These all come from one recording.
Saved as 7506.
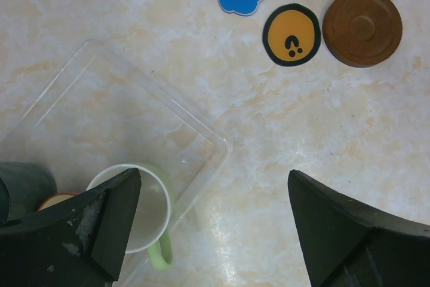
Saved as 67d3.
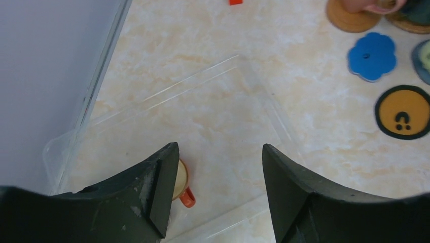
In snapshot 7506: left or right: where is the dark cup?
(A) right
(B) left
(B)
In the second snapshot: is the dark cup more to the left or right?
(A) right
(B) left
(A)
